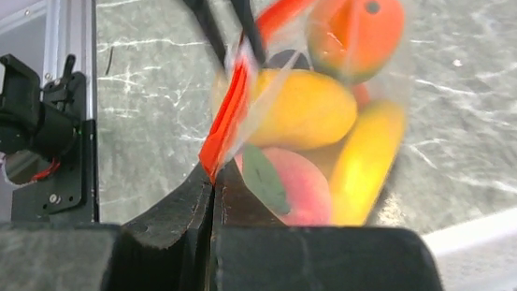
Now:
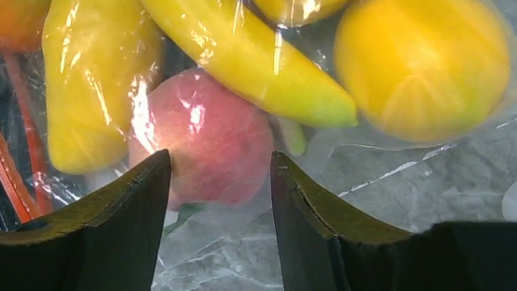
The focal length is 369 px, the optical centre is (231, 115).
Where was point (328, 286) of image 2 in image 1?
on the gripper
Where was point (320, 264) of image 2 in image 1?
on the gripper
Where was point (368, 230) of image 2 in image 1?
on the gripper
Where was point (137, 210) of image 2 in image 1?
on the gripper
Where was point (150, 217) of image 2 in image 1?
on the gripper
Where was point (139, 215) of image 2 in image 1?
on the gripper
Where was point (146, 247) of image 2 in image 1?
on the gripper
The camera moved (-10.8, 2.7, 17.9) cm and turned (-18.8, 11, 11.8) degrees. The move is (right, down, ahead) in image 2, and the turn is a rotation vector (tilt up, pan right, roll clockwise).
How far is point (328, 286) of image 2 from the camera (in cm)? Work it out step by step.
Same point in image 1: it moves with the camera, so can't triangulate
Depth by eye: about 5.9 cm
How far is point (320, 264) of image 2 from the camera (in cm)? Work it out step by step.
Same point in image 1: it moves with the camera, so can't triangulate
Depth by eye: about 6.5 cm
